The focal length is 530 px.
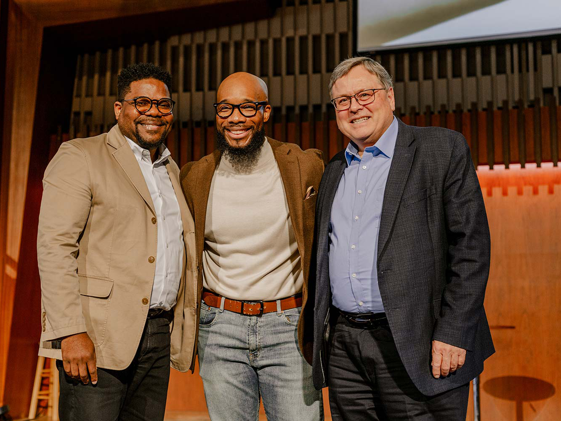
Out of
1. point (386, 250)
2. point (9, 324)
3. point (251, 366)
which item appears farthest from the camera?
point (9, 324)

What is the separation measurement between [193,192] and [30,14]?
4.17m

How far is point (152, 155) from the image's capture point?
232 cm

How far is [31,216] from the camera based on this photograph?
520 centimetres

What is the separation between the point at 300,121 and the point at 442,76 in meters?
1.44

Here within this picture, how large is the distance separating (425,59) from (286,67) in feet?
4.53

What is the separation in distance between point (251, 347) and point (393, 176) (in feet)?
2.85

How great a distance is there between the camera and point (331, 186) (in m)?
2.07

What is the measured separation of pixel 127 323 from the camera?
1.91 m

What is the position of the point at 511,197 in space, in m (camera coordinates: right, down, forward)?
(2.03, -0.11, 4.73)

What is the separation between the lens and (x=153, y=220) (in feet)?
6.63

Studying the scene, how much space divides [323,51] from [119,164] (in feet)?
12.4

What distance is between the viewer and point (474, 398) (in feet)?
12.2

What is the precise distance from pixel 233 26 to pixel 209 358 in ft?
14.3

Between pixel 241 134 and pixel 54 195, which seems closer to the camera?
pixel 54 195

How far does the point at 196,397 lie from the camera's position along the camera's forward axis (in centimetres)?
497

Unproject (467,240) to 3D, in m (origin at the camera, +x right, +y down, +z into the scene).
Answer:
(0.59, 0.09, 1.69)

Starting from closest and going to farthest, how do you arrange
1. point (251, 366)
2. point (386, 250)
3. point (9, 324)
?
point (386, 250) → point (251, 366) → point (9, 324)

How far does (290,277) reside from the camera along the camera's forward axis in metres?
2.17

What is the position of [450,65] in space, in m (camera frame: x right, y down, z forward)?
(1.62, -1.37, 5.09)

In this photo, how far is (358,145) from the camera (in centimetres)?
208

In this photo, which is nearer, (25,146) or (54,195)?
(54,195)
